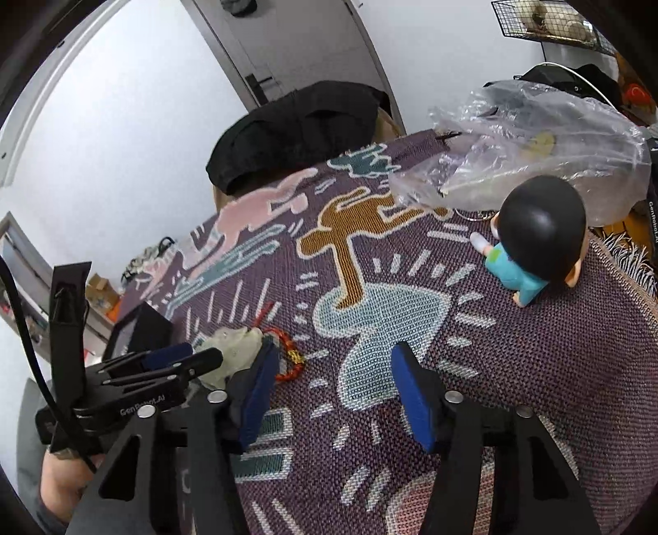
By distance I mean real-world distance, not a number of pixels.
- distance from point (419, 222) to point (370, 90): 51 cm.
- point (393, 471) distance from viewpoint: 11 cm.
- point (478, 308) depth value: 16 cm.
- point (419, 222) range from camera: 25 cm.
